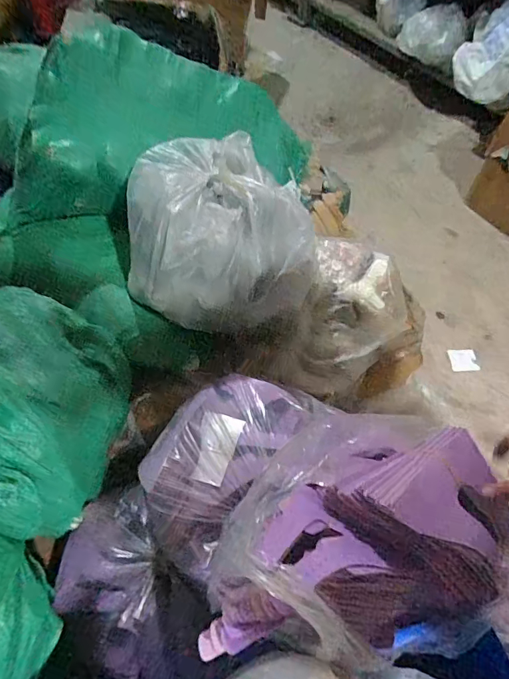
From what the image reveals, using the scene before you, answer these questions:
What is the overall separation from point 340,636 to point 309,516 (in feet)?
0.429

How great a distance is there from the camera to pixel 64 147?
0.906 metres

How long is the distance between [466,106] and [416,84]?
30.0 centimetres

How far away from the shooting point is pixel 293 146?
1.171 m

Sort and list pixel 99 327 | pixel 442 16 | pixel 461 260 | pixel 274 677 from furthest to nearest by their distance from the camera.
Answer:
pixel 442 16 > pixel 461 260 > pixel 99 327 > pixel 274 677

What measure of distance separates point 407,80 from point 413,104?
137mm

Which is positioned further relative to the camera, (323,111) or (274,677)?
(323,111)

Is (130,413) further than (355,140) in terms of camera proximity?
No

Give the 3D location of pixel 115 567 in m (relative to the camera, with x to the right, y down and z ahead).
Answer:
(-0.253, 0.415, 0.789)

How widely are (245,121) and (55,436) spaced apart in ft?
2.939

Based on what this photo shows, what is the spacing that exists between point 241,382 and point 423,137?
1.989 meters

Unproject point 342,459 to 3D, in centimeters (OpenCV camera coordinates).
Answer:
(11.3, 15.3, 55.4)

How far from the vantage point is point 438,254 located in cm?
170.8

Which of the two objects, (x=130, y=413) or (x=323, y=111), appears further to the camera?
(x=323, y=111)

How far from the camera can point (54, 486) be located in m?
0.608

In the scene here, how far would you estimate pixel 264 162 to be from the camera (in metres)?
1.170

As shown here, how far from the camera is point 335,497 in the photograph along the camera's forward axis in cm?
49.8

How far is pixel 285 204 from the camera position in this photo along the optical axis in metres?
0.829

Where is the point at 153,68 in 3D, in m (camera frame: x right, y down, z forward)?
(-0.232, -0.624, 0.999)

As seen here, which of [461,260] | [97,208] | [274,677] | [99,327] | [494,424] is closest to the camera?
[274,677]

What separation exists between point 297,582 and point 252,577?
41 millimetres

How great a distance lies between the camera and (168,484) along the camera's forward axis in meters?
0.662

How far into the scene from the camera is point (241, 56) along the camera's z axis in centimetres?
206.4
